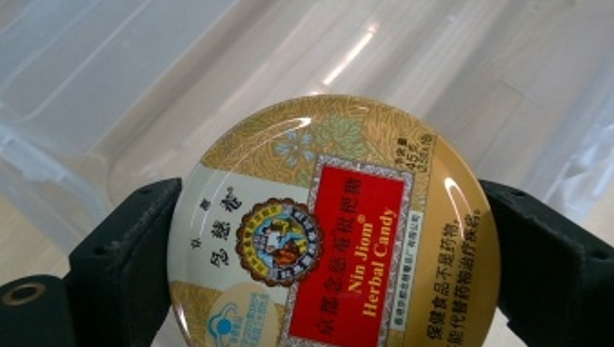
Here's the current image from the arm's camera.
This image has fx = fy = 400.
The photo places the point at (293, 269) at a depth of 7.6 centimetres.
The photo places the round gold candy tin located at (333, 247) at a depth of 7.6 centimetres.
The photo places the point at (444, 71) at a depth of 26.1 centimetres.
